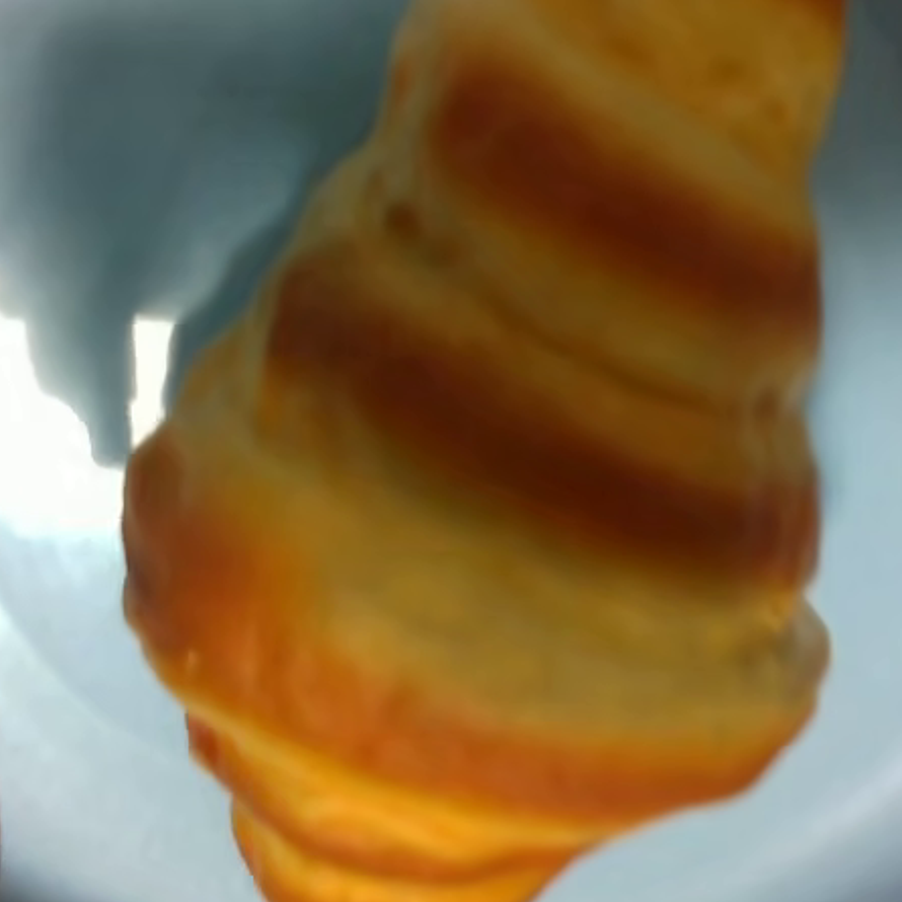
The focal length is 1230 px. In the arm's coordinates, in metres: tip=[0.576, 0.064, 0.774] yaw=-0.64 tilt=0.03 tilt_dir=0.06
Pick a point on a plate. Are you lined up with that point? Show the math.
Plate: pixel (57, 165)
Spot straight below the gripper: (474, 568)
Gap right in the picture ≈ -0.047 m
Gap up in the picture ≈ 0.053 m
Picture right, in the arm's axes = (cos(yaw), sin(yaw)) = (cos(-0.64), sin(-0.64)) = (0.802, -0.597)
Picture up, in the arm's axes = (-sin(yaw), cos(yaw)) = (0.597, 0.802)
Move = gap right × picture right + gap up × picture up = -0.047 × (0.802, -0.597) + 0.053 × (0.597, 0.802) = (-0.006, 0.071) m
Target = tip + move = (0.576, 0.064) + (-0.006, 0.071) = (0.570, 0.135) m
Length of the move = √((-0.006)² + 0.071²) = 0.071 m
Lined up (within 0.02 m)? 0.071 ≥ 0.02, so no
